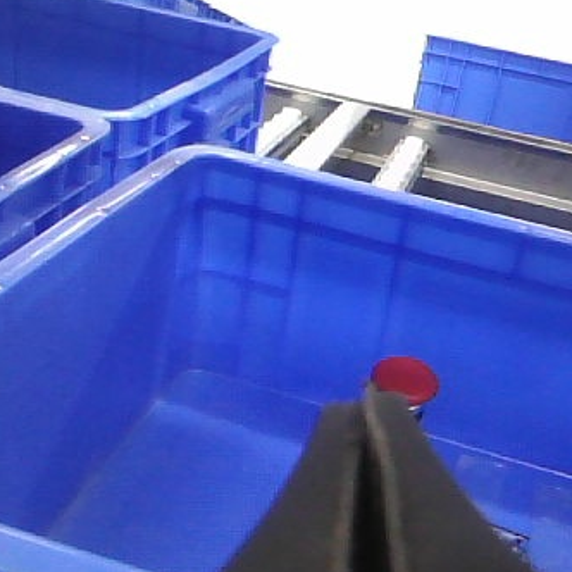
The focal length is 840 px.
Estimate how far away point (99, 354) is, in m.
0.424
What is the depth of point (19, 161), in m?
0.514
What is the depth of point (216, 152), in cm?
49.2
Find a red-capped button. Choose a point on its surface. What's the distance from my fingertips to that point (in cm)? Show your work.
Where the fingertips would meet: pixel (364, 461), depth ≈ 11.7 cm
Red-capped button: pixel (409, 378), depth ≈ 45.7 cm
Forward = object depth - fingertip depth = 45.7 - 11.7 = 34.0 cm
Right of the fingertips ≈ 2.6 cm
Down from the fingertips ≈ 4.7 cm
Total distance = √(forward² + right² + down²) = √(34.0² + 2.6² + 4.7²) = 34.4 cm
